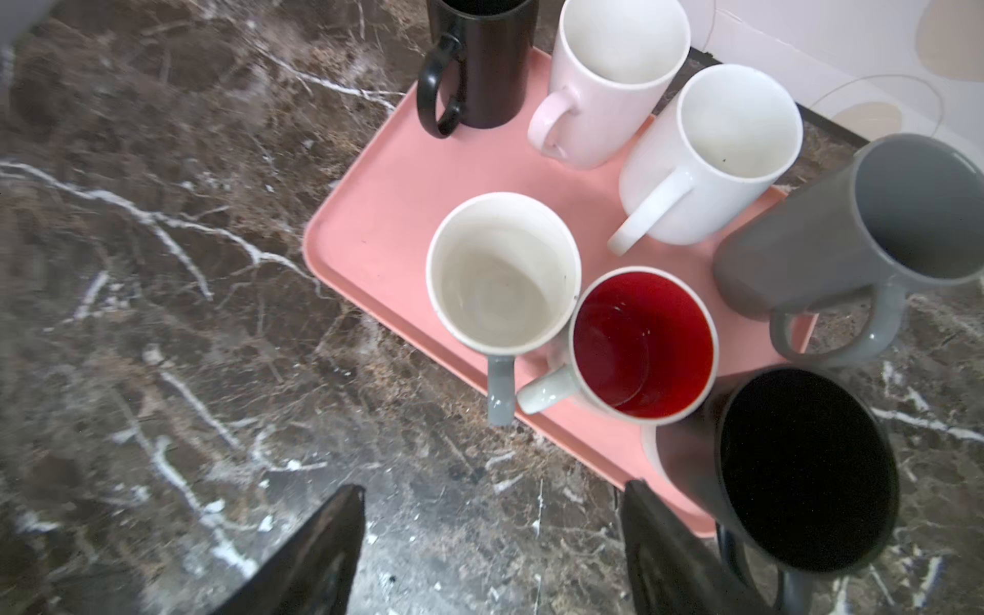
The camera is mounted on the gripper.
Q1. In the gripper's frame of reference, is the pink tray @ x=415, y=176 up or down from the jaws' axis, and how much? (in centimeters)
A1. You'd move 5 centimeters up.

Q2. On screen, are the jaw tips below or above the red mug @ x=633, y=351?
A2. In the photo, the jaw tips are below the red mug @ x=633, y=351.

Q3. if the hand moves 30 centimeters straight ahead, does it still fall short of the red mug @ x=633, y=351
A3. no

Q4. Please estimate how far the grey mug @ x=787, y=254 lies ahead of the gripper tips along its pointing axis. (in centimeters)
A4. 14 centimeters more.

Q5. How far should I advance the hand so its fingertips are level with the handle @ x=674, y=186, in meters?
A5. Roughly 0.16 meters.

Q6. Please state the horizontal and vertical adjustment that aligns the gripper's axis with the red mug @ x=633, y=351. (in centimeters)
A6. It's 11 centimeters right and 6 centimeters down.

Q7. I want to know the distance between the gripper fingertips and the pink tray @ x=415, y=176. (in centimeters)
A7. I estimate 26 centimeters.

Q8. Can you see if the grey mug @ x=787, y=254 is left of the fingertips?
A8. no

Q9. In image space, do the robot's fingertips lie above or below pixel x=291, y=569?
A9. The robot's fingertips appear above pixel x=291, y=569 in the shot.

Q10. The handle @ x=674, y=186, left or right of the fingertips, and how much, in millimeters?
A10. That's 118 millimeters right.

